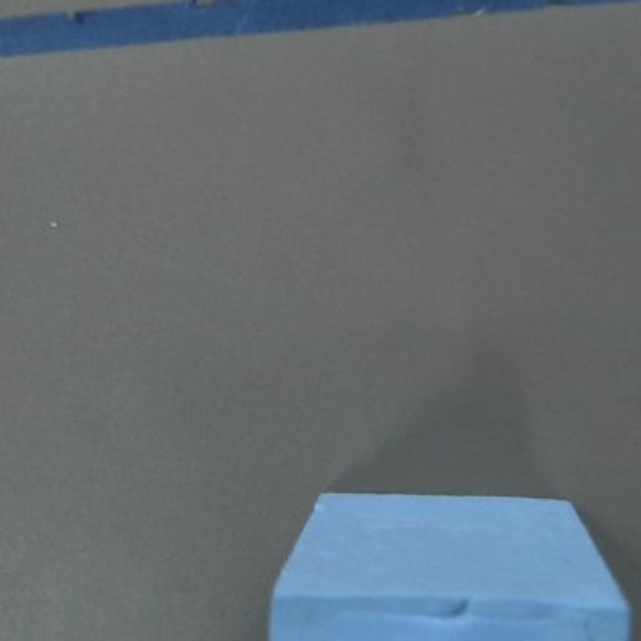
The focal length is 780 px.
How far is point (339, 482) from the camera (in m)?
0.178
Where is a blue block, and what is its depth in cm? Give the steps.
Pixel: (383, 566)
Opposite edges: (284, 567), (606, 567)
Span in the image = 606 − 284 = 322 px
Real span ≈ 5.8 cm
Depth = focal length × real span ÷ span in the image = 780 × 5.8 ÷ 322 = 14.0 cm
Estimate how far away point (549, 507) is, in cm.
17.2
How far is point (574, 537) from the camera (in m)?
0.155
